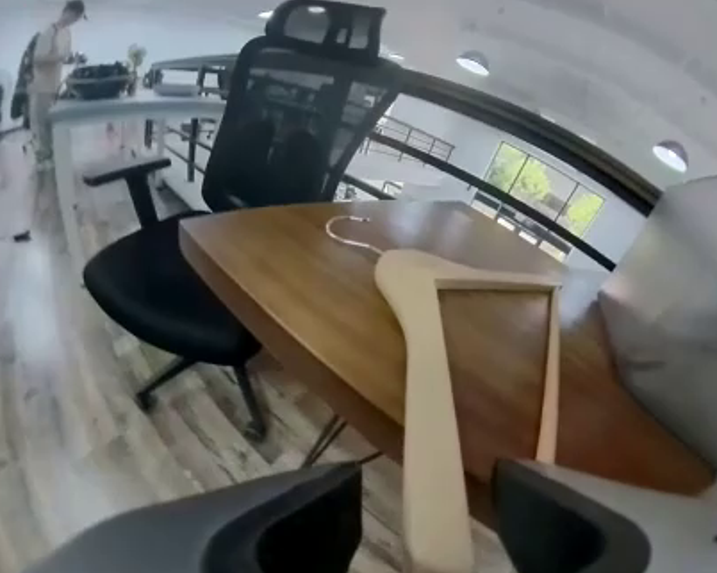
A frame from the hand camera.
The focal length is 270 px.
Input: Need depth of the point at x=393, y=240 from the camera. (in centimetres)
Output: It's 30.1 cm away.
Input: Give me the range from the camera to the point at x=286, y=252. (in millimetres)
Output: It's about 228 mm away.
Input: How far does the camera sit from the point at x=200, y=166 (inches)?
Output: 74.8 in.
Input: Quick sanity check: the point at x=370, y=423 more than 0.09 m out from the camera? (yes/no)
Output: Yes
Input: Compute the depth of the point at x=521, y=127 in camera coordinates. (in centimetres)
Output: That's 58.2 cm.
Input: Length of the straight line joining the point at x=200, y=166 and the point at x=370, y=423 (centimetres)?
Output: Somewhere around 233.1 cm.
